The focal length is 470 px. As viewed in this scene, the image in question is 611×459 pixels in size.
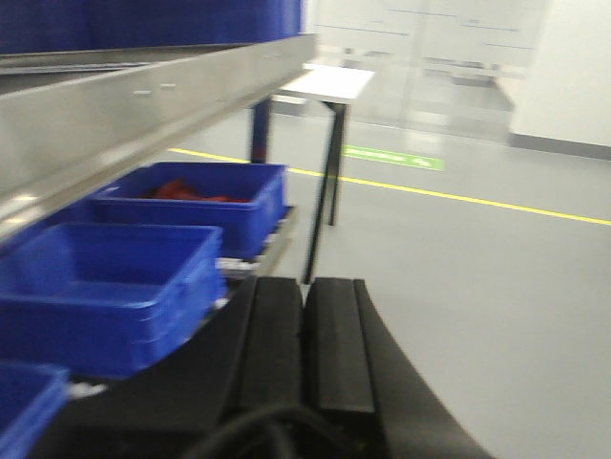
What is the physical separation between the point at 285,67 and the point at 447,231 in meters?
1.590

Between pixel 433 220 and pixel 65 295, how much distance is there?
1.857 meters

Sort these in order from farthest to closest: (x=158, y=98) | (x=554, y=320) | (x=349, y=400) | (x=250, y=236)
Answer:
(x=554, y=320)
(x=250, y=236)
(x=158, y=98)
(x=349, y=400)

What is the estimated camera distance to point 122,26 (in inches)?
44.01

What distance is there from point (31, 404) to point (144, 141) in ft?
1.518

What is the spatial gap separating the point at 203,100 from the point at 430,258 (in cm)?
160.9

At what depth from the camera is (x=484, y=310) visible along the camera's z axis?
1726 mm

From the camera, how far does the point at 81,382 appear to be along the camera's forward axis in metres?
0.889

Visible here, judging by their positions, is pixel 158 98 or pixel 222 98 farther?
pixel 222 98

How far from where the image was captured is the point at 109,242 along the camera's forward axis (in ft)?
3.715

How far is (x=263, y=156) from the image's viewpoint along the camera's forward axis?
1.525m

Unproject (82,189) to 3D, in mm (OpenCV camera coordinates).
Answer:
(-198, -17, 442)

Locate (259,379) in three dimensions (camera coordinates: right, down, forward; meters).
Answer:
(-0.006, 0.029, 0.082)

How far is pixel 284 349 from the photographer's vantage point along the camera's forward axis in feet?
0.296

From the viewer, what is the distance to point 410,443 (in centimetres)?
6.4

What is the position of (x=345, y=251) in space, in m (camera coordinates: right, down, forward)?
(0.220, 0.185, 2.045)

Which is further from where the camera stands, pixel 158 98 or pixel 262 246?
pixel 262 246

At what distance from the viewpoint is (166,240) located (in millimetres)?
1107

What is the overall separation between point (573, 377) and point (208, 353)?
5.497 ft

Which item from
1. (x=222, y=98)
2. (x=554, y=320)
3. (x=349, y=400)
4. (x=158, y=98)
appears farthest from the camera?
(x=554, y=320)

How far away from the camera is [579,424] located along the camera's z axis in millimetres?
1265

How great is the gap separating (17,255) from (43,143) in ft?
2.482
